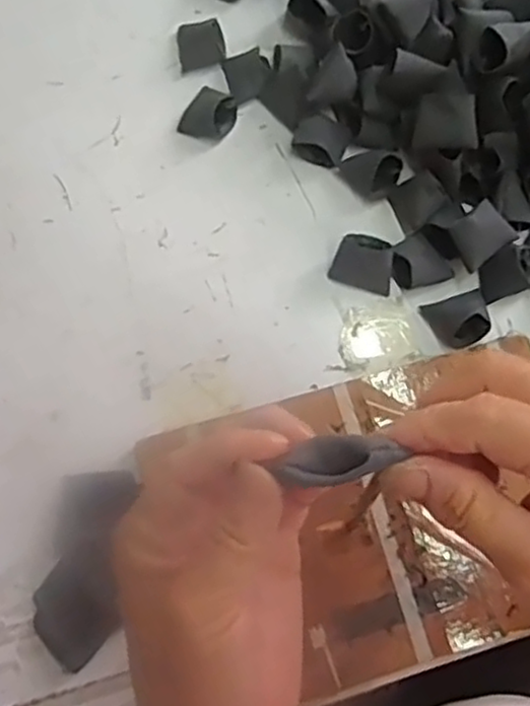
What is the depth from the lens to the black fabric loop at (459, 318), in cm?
50.2
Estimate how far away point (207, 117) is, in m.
0.552
